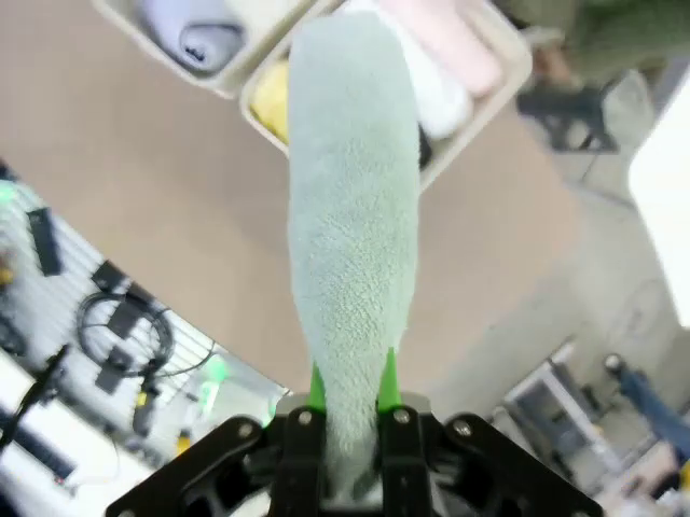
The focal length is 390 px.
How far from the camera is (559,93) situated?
1.18 meters

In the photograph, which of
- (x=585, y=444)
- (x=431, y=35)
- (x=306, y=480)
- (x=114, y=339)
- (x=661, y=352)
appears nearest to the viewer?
(x=306, y=480)

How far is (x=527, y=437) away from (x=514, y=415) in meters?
0.21

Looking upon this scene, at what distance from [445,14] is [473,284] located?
1.394ft

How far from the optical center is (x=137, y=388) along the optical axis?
2.656 feet

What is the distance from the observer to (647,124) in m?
1.02

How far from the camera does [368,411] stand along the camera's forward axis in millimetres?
114

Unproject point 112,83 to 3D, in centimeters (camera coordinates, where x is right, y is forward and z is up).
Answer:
(-33.8, 45.4, 26.8)

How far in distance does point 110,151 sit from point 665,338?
3.25 meters

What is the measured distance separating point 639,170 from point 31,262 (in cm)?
130.6

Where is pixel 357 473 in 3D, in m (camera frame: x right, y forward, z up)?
(0.004, 0.105, -0.061)

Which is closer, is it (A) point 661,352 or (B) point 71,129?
(B) point 71,129

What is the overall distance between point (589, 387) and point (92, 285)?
8.830 feet

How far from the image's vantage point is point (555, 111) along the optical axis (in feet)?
4.08

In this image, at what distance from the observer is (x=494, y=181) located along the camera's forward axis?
57.2 centimetres

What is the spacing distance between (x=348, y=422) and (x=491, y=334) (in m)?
1.88

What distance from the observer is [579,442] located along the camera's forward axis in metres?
1.86

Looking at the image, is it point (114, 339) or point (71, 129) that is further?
point (114, 339)

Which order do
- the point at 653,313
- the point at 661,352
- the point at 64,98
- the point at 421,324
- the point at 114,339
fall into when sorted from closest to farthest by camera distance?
1. the point at 64,98
2. the point at 421,324
3. the point at 114,339
4. the point at 653,313
5. the point at 661,352

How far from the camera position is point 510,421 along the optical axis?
6.676ft

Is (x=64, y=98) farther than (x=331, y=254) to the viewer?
Yes

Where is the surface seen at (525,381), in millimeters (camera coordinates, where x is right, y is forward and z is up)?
(1014, 1983, -644)

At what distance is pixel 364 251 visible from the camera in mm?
135
